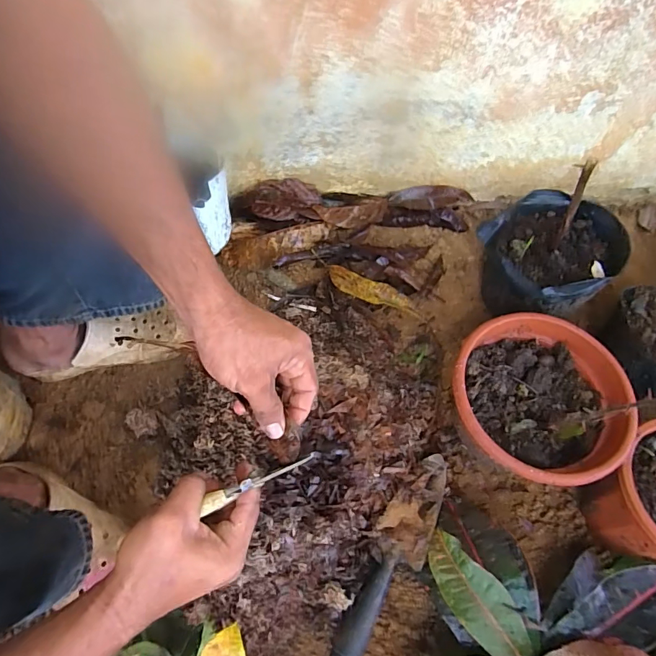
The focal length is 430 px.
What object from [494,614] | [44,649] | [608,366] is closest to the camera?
[44,649]

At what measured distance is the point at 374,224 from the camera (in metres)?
0.73

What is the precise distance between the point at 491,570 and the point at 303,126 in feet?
1.97

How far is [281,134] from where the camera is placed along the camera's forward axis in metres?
0.60

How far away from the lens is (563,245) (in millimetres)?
595

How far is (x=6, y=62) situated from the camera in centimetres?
21.1

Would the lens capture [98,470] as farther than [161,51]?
Yes

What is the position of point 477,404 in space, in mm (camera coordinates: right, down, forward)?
(174, 89, 497)

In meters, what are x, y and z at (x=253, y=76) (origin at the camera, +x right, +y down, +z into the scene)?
(-0.090, -0.302, 0.512)

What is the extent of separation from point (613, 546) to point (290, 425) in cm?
44.9

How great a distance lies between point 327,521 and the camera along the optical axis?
0.49 meters

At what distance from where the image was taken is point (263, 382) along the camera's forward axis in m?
0.31

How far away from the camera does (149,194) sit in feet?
0.84

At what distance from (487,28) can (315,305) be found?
1.307ft

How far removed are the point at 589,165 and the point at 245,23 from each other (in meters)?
0.41

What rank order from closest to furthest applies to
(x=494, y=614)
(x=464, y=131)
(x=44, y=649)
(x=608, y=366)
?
(x=44, y=649), (x=494, y=614), (x=608, y=366), (x=464, y=131)

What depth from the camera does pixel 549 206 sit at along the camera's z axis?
62.3 centimetres

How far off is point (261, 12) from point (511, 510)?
65.1 centimetres

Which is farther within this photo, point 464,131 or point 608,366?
point 464,131

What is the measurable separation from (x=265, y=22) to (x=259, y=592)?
24.44 inches

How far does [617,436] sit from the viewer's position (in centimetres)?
47.7

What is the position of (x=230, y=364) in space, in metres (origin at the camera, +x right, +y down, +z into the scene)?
(-0.069, 0.026, 0.305)
